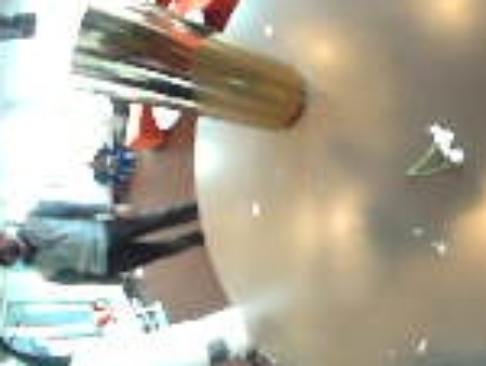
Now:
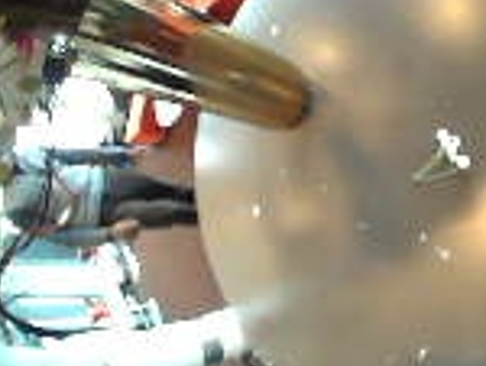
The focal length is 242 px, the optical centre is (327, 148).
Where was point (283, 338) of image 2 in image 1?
[287, 335]
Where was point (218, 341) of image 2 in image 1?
[223, 341]
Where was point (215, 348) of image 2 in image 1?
[220, 347]
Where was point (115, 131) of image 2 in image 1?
[114, 134]
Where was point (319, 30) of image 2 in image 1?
[314, 30]
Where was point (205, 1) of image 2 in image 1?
[200, 2]
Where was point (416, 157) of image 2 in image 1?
[412, 153]
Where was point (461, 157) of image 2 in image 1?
[454, 151]
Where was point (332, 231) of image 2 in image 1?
[331, 229]
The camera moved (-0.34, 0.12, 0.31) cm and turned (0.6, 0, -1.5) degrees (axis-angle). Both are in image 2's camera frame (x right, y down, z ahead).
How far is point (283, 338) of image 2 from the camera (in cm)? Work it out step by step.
Match in image 1: (287, 335)
Lens distortion: too large to triangulate
Depth: about 31.2 cm
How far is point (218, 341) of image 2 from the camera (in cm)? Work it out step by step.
Match in image 1: (223, 341)
Lens distortion: too large to triangulate
Depth: about 33.5 cm
